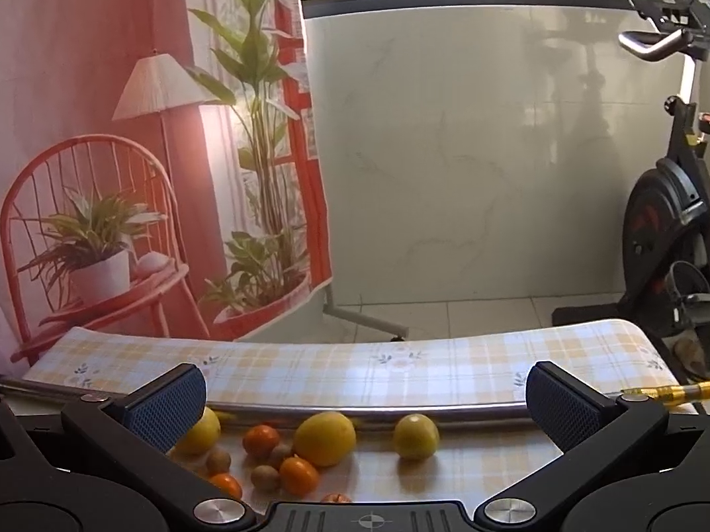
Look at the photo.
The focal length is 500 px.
### If the camera image is displayed rotated a half-turn, which side, left or right, would the metal bar at pixel 361,411 be on relative to the kiwi at pixel 220,462?
[A] right [B] left
B

### In the horizontal range covered by the metal bar at pixel 361,411 and the kiwi at pixel 220,462, is the metal bar at pixel 361,411 at the left or right end?
[A] left [B] right
B

